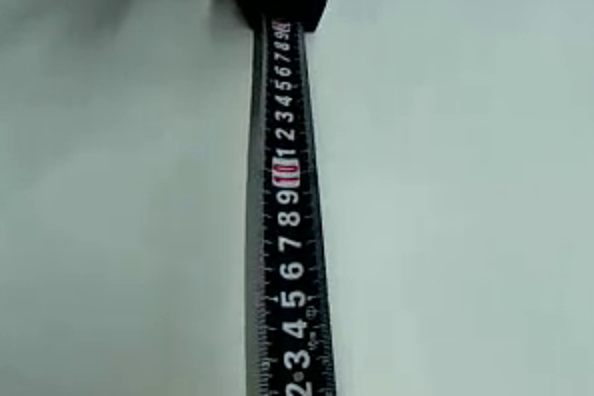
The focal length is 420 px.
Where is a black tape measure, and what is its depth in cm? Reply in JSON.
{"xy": [293, 319], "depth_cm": 13.0}
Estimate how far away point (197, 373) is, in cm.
13.3
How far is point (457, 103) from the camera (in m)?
0.207
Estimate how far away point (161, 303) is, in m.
0.142
